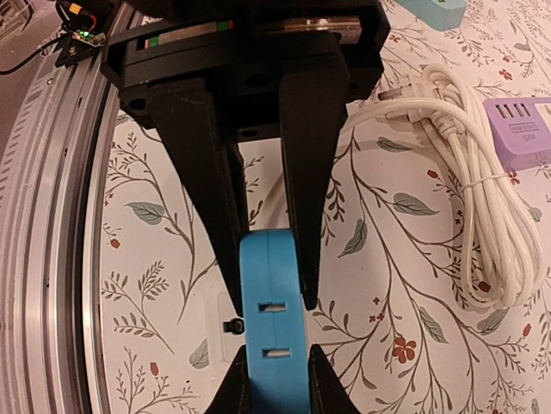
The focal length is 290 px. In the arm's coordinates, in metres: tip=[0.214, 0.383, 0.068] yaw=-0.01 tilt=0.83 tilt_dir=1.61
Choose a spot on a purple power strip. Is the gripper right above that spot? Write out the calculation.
Purple power strip: pixel (519, 120)
Where the gripper would land: (280, 357)
Gap right in the image ≈ 0.179 m
Gap up in the image ≈ 0.128 m
Image right, in the arm's axes = (cos(yaw), sin(yaw)) = (cos(-0.01), sin(-0.01)) = (1.000, -0.010)
Image up, in the arm's axes = (-sin(yaw), cos(yaw)) = (0.010, 1.000)
Move = gap right · image right + gap up · image up = 0.179 · (1.000, -0.010) + 0.128 · (0.010, 1.000) = (0.180, 0.126) m
New position = tip + move = (0.214, 0.383) + (0.180, 0.126) = (0.394, 0.509) m
Length of the move = √(0.180² + 0.126²) = 0.220 m
Lined up (within 0.02 m)? 0.220 ≥ 0.02, so no
